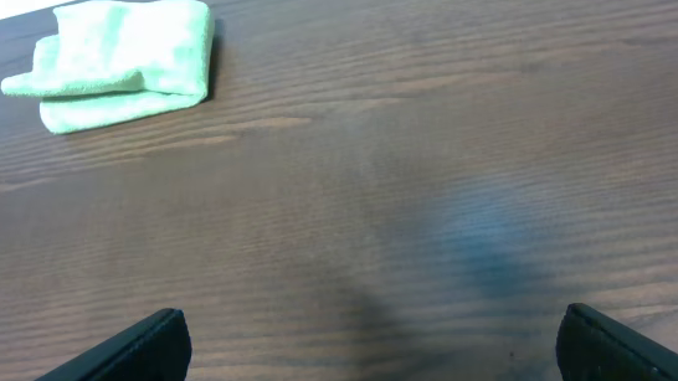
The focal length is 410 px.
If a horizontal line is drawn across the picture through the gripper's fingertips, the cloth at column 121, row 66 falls above it.
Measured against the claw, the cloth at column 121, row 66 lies left.
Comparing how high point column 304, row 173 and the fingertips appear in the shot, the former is higher.
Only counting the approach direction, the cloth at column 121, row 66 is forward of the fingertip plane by 281 millimetres.
